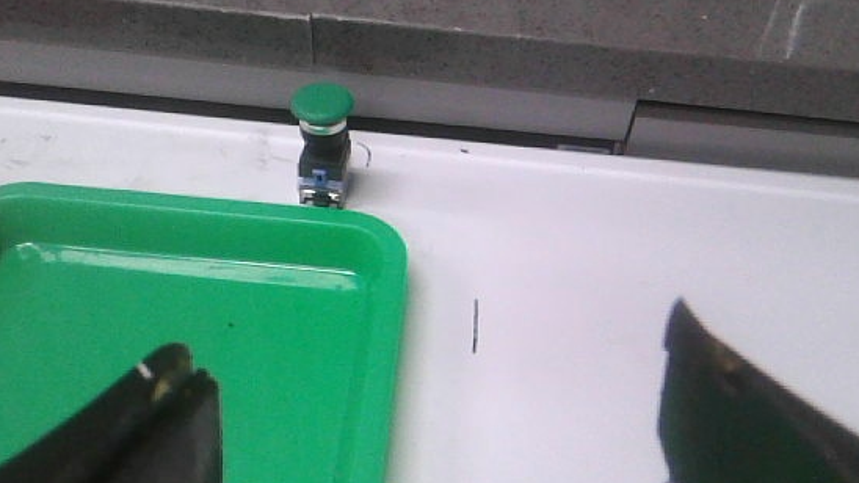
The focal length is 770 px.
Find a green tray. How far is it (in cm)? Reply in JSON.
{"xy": [55, 286], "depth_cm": 44.4}
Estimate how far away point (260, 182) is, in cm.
52.6
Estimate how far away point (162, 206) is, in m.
0.45
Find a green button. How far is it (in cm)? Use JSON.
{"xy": [320, 102], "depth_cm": 47.0}
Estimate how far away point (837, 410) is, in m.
0.41
